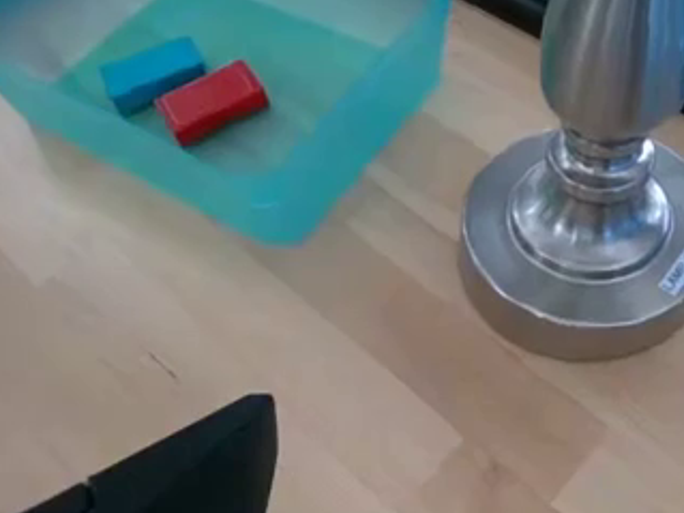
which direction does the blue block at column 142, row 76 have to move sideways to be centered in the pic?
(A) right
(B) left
(A)
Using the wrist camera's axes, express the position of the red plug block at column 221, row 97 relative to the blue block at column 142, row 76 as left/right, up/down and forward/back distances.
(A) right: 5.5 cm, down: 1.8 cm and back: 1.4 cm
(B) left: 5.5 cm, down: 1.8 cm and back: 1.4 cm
(A)
